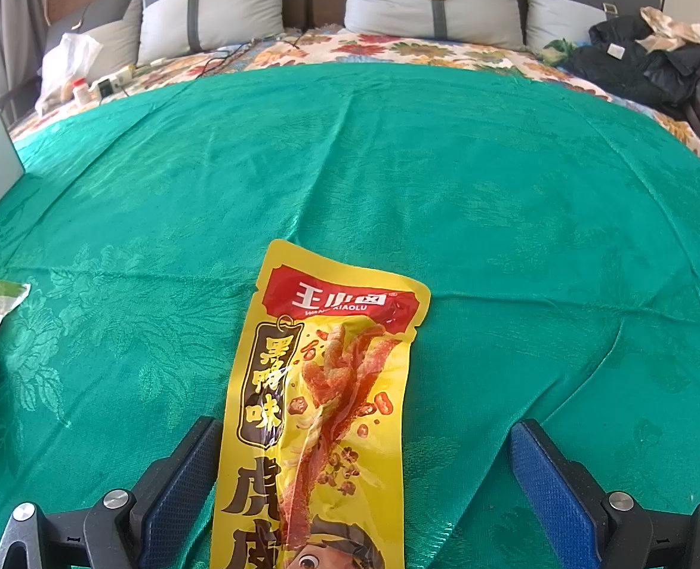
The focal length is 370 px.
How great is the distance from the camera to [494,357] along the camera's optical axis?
12.8 cm

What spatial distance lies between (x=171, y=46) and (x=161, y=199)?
46.22 inches

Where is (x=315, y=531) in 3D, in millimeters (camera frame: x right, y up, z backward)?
(-10, -65, -81)

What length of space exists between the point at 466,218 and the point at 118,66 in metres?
1.453

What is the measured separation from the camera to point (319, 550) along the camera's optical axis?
2.99 inches

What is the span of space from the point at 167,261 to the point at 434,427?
149 millimetres

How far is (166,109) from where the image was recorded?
0.353m

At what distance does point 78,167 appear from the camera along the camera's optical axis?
28.3 cm

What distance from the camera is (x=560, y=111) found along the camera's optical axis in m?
0.315

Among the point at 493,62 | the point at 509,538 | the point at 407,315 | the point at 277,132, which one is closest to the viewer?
the point at 509,538

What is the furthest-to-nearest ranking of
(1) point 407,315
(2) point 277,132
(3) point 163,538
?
(2) point 277,132 → (1) point 407,315 → (3) point 163,538

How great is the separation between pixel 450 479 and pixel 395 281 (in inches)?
3.10

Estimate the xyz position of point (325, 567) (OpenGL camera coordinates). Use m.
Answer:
(-0.007, -0.070, -0.072)

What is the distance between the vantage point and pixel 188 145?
270 millimetres

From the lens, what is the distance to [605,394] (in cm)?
11.3

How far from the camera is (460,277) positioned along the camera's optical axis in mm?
156

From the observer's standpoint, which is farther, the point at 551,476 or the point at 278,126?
the point at 278,126

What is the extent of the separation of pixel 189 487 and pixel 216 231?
13.7 cm

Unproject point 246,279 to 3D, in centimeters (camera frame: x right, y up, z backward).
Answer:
(-4.6, 0.3, -16.0)

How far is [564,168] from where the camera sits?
22.6 cm

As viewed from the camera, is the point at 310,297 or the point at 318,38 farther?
the point at 318,38

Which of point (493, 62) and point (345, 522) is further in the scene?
point (493, 62)
